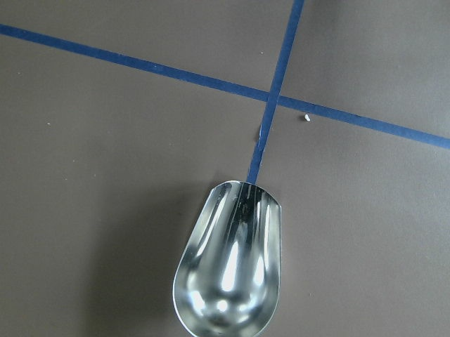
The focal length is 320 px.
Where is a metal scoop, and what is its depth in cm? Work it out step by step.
Location: (227, 276)
Edge pixels: (181, 259), (280, 259)
Apparent size = 280 − 181 = 99 px
True size ≈ 9.7 cm
Depth = focal length × true size ÷ apparent size = 320 × 9.7 ÷ 99 = 31.4 cm
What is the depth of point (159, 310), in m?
0.338
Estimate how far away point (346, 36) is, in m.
0.331
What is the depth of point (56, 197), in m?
0.334
